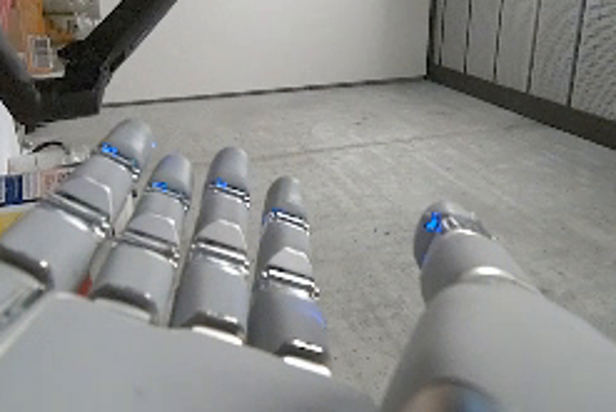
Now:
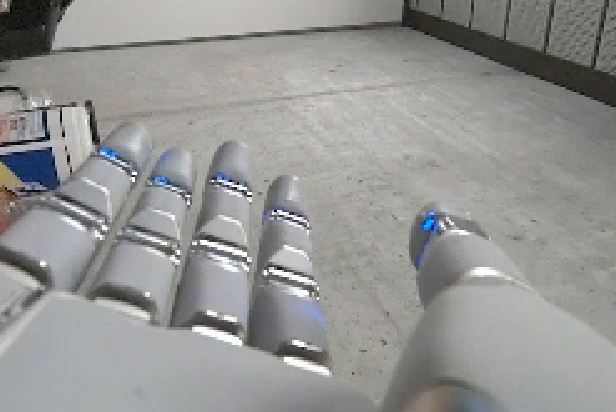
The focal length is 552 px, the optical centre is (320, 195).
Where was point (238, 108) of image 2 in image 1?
[266, 161]
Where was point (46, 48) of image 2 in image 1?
[95, 109]
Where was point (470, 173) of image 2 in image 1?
[496, 226]
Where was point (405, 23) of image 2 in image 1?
[429, 78]
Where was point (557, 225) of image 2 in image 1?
[586, 279]
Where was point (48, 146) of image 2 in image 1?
hidden
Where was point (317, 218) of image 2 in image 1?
[345, 269]
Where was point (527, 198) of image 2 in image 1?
[554, 251]
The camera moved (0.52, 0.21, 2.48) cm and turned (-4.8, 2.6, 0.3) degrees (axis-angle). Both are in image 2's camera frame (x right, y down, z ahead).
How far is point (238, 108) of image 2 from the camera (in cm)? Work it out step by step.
In image 1: (266, 161)
Lens distortion: small, but non-square pixels can throw off triangulation
Estimated depth ≈ 152.8 cm
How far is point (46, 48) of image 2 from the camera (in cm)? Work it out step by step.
In image 1: (95, 109)
Lens distortion: small, but non-square pixels can throw off triangulation
Estimated depth ≈ 62.3 cm
